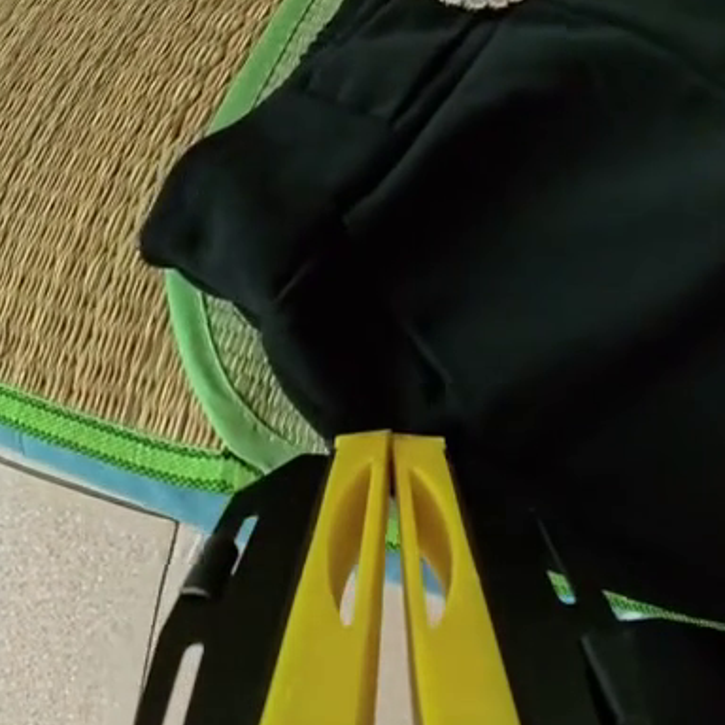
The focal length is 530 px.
From the camera's point of view, which is nearer: the surface at (119, 525) or the surface at (29, 250)? Use a full sentence.
Comparing the surface at (119, 525) with the surface at (29, 250), the nearer to the camera is the surface at (29, 250).
How distant is the surface at (146, 637) from the surface at (134, 423)? Use a full sentence.
The straight-line distance between the surface at (134, 423) and the surface at (146, 637) is 87.2 cm.
does the surface at (146, 637) sit further than 180 cm away from the lens
Reply YES or NO.
NO
